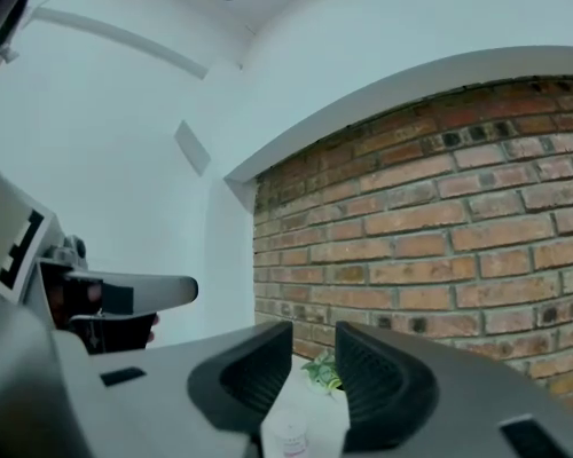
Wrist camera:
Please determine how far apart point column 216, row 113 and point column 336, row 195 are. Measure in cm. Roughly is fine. About 72cm
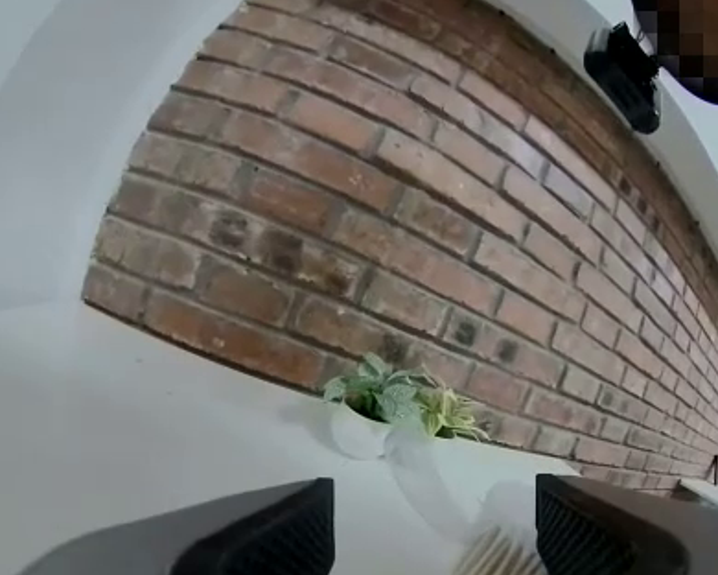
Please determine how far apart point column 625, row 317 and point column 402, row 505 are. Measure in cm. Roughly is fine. About 54cm
